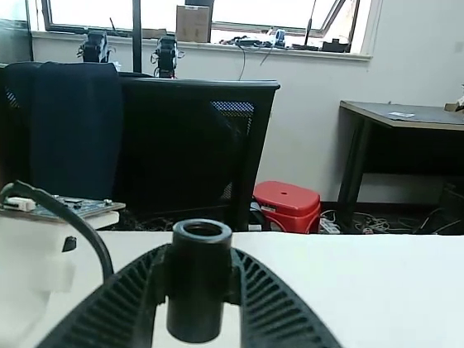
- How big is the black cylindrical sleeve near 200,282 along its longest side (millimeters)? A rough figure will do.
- 45mm.
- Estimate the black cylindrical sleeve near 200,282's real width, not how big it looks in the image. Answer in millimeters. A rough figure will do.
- 22mm.
